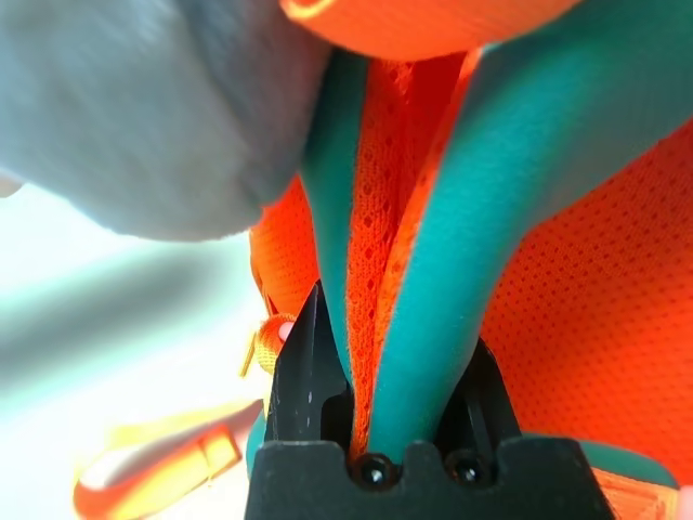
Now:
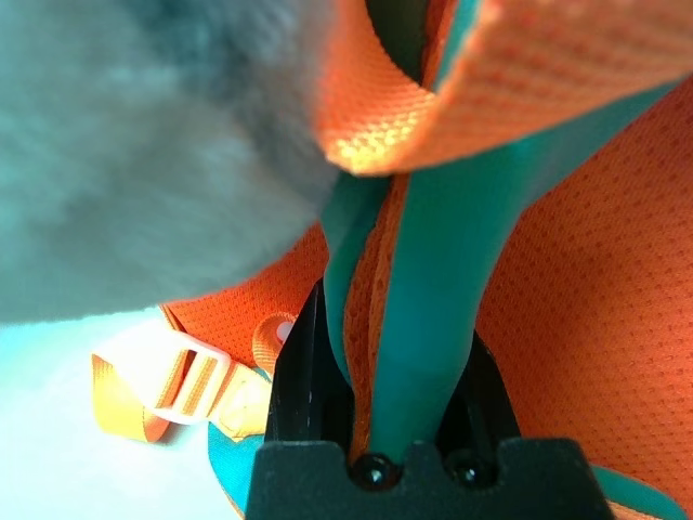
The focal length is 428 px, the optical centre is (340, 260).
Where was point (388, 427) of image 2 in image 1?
moved
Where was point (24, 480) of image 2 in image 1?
out of view
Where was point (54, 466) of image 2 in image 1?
out of view
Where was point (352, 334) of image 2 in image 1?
on the gripper
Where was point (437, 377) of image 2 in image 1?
on the gripper
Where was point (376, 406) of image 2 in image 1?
moved
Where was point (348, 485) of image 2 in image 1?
on the gripper
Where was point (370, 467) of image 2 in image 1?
on the gripper
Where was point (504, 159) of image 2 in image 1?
moved
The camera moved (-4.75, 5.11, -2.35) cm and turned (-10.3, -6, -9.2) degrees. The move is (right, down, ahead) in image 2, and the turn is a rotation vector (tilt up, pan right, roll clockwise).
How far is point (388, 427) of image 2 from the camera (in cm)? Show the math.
In image 1: it moved, so can't triangulate
Estimated depth ≈ 7.6 cm
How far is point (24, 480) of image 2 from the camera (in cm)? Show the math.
In image 1: out of view, so can't triangulate
Estimated depth ≈ 21.4 cm
